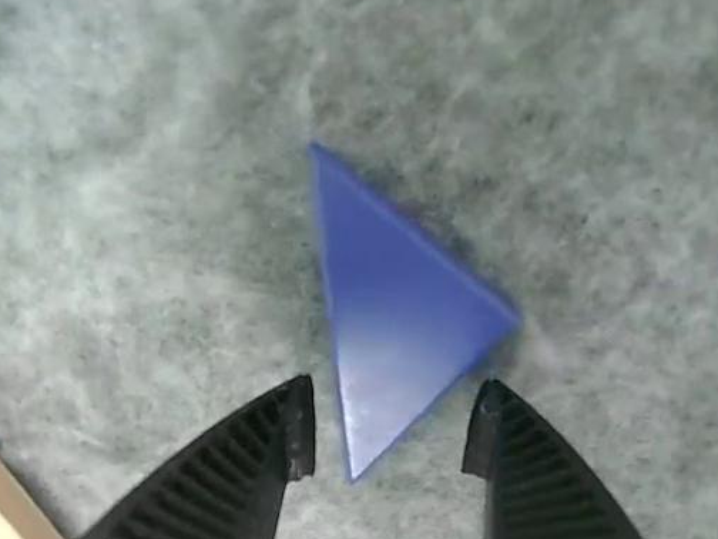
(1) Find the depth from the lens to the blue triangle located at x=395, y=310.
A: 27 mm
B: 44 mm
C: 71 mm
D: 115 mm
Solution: D: 115 mm
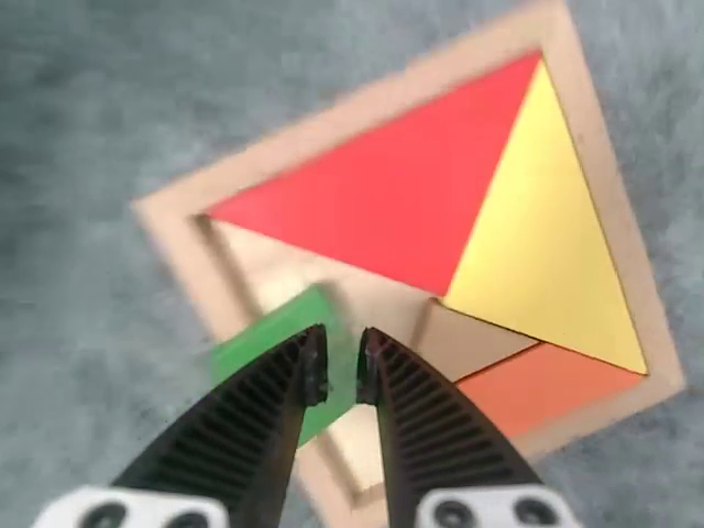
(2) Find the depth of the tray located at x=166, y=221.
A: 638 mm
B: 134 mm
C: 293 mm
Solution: B: 134 mm
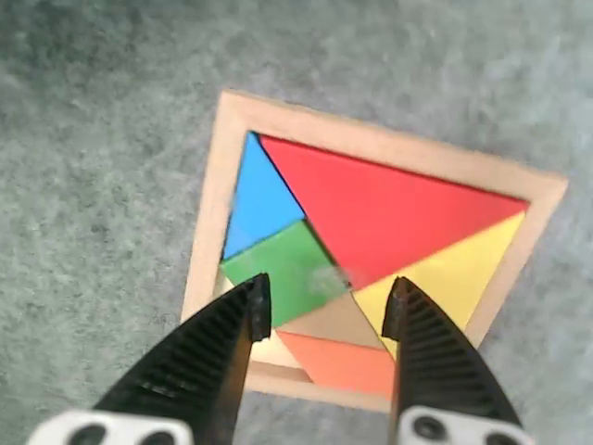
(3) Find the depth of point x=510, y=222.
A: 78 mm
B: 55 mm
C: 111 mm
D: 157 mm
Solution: D: 157 mm
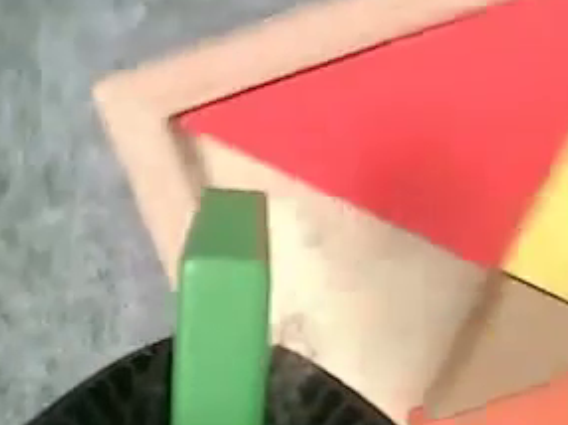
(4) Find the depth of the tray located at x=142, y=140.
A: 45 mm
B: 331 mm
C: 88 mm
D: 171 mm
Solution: D: 171 mm
